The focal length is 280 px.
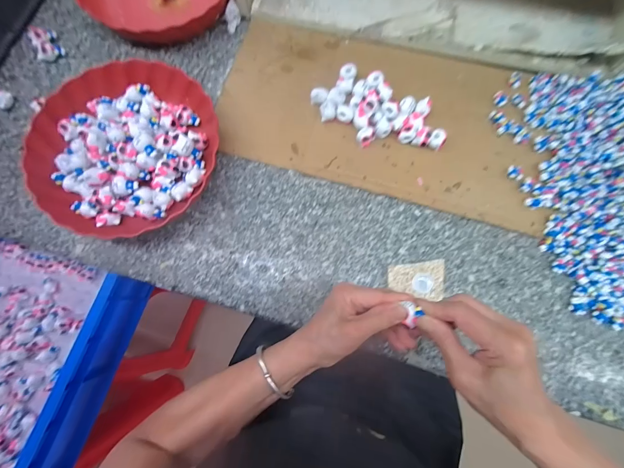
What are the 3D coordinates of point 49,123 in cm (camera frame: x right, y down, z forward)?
(-35.5, -14.9, 37.6)

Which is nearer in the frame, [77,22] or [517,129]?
[517,129]

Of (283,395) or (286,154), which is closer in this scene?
(283,395)

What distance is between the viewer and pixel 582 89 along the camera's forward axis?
396 mm

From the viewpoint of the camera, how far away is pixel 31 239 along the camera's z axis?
1.258ft

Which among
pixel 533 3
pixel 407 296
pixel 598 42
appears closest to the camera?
pixel 407 296

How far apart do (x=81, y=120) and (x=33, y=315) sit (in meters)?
0.43

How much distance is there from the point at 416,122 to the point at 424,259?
7.54 inches

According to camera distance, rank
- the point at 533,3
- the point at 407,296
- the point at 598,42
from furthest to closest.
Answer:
the point at 533,3, the point at 598,42, the point at 407,296

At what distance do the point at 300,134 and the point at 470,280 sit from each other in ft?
1.02

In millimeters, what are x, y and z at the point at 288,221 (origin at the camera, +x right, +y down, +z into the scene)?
(-32, -17, 386)

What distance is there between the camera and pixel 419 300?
26.6 centimetres

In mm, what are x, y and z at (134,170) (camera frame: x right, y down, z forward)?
(-226, -81, 356)

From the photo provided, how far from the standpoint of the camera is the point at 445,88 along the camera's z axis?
43.4 centimetres

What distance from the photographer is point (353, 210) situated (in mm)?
391

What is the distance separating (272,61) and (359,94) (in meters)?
0.15

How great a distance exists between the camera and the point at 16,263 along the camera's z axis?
582mm

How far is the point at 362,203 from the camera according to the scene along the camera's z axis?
15.44 inches

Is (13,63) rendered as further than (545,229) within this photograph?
Yes

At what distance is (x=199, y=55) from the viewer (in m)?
0.44

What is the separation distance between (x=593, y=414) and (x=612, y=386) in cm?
4.4

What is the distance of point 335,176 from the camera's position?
1.301 ft

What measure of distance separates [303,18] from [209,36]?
15.3 cm
